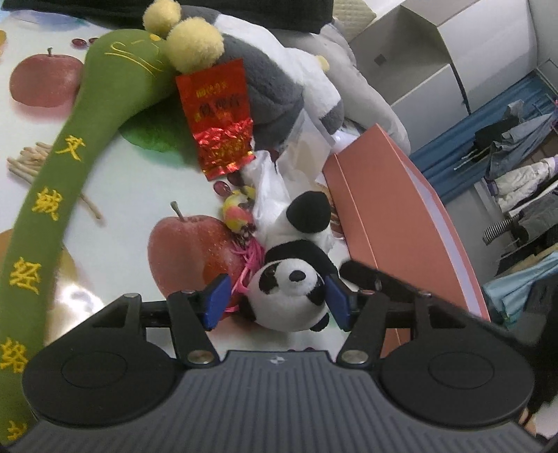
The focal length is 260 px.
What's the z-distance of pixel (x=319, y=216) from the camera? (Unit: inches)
7.1 in
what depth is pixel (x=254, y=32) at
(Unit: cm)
22.6 cm
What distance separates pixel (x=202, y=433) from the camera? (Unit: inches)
1.4 in
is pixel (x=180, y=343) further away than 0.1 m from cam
no
